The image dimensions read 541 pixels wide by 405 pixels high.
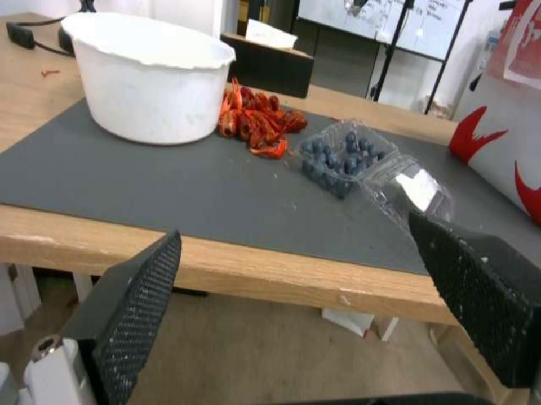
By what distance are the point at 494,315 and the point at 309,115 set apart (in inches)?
21.77

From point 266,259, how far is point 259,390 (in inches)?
33.62

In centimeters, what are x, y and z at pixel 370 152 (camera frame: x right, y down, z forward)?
(18.5, -7.4, 49.6)

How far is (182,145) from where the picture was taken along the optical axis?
38.9 centimetres

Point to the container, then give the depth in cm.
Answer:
(344,158), 45.8 cm

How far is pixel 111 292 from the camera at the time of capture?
0.077 metres

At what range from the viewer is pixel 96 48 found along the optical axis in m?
0.302

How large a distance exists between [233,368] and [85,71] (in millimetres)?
906

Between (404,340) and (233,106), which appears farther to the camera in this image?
(404,340)

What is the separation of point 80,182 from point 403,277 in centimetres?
35.3

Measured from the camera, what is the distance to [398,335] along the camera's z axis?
1284mm

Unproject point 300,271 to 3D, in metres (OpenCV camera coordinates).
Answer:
(0.031, 0.048, 0.268)

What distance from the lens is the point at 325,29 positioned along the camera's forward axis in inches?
101.58

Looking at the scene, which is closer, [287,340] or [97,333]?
[97,333]

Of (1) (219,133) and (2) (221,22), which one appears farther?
(2) (221,22)

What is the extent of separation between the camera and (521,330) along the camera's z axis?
0.069m

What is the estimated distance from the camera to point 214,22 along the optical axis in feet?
2.360

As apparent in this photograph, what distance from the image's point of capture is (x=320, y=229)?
0.321 metres
